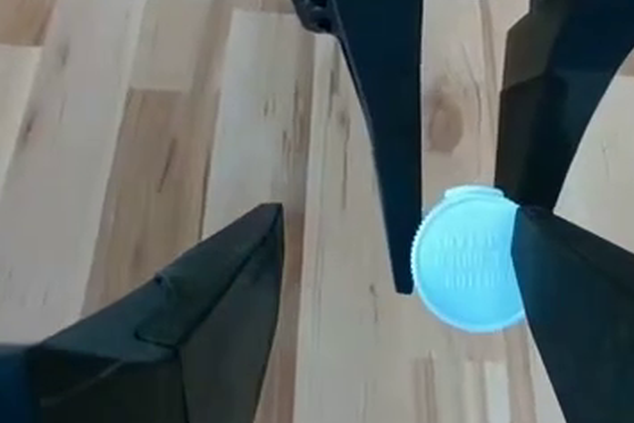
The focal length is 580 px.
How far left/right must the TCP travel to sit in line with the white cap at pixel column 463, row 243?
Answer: 1.2 cm to the right
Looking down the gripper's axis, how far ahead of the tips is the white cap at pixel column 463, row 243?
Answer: 1.1 cm
